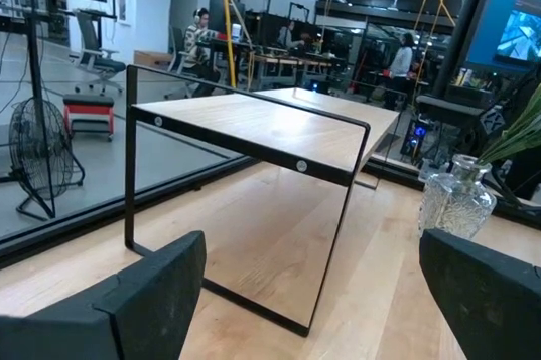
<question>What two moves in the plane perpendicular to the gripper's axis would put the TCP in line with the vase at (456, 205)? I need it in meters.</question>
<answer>0.204 m to the right, 0.106 m down</answer>
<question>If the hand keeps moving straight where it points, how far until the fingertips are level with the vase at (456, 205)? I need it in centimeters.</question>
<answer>about 26.5 cm</answer>
